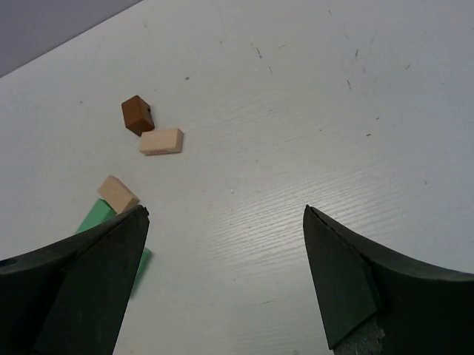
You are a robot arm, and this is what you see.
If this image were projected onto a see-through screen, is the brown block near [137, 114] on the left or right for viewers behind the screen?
right
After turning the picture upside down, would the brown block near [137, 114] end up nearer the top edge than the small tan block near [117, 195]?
no
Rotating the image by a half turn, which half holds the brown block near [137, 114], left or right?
right
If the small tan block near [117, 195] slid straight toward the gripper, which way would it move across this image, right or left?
right
